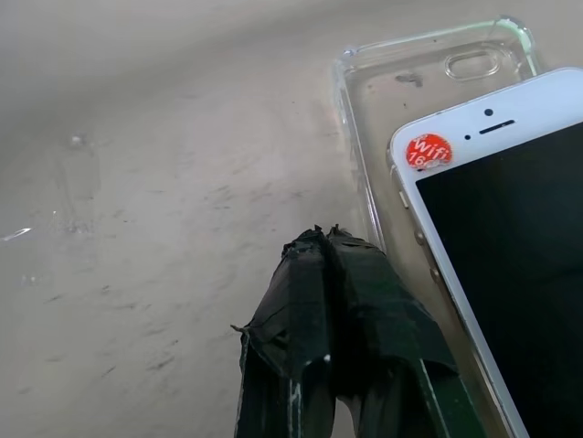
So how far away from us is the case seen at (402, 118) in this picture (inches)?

approx. 4.2 in

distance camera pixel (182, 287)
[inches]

approx. 3.9 in

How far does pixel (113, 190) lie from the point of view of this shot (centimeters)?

approx. 11.0 cm

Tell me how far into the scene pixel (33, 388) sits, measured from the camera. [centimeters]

approx. 9.5 cm

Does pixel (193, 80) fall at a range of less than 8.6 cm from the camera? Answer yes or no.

no

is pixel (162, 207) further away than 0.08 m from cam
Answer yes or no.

yes

